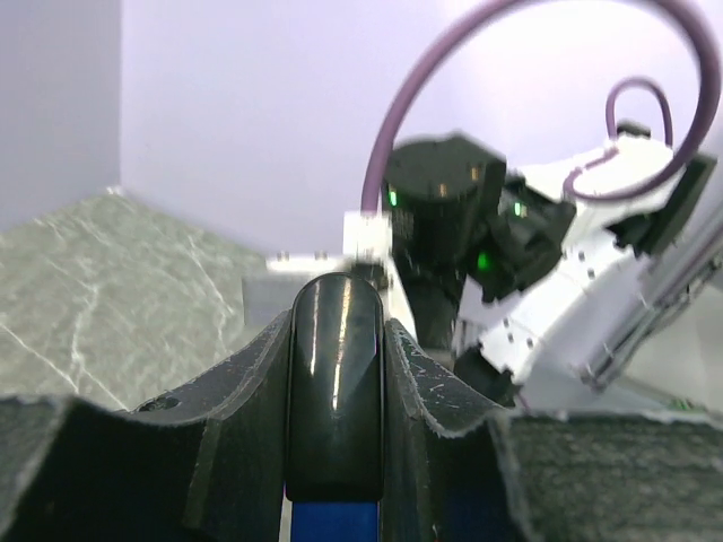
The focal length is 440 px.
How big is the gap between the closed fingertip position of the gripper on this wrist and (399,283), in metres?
0.067

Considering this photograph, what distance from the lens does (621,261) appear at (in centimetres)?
46.4

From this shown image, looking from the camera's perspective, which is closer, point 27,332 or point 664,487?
point 664,487

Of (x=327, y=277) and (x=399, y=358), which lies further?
(x=327, y=277)

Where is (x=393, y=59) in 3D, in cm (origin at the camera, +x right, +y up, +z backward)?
(5.1, 32.6, -66.7)

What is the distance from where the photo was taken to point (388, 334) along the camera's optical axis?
0.443 ft

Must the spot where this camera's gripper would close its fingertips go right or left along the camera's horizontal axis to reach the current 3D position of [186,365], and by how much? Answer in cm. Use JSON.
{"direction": "left", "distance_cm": 22.1}

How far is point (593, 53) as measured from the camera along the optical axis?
1.958 ft

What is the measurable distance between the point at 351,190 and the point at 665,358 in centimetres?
70.9

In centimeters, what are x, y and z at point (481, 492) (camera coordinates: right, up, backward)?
(0.8, -1.5, -3.0)

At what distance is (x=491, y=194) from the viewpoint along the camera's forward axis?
0.862 ft

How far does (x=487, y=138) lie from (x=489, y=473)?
2.337 feet

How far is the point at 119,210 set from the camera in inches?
32.52

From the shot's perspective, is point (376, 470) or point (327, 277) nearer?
point (376, 470)

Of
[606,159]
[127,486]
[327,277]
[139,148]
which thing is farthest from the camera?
[139,148]

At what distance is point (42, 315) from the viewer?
1.883 feet

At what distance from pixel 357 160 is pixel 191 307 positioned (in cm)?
36.1

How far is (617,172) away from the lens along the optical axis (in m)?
0.369

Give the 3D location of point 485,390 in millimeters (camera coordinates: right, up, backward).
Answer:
(144, -134, -508)

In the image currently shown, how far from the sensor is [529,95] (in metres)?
0.638

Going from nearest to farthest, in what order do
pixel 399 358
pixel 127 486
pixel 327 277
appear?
1. pixel 127 486
2. pixel 399 358
3. pixel 327 277

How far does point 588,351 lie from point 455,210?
71.0 centimetres

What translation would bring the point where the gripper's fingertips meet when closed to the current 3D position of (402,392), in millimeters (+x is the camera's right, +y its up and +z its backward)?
(14, -5, 66)

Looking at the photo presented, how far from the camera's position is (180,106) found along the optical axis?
0.792 m

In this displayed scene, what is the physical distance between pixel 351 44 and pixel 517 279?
52.9 cm

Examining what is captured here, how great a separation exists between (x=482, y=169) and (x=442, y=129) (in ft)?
1.615

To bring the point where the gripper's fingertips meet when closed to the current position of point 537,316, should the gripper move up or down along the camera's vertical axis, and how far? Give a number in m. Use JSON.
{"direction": "down", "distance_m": 0.031}
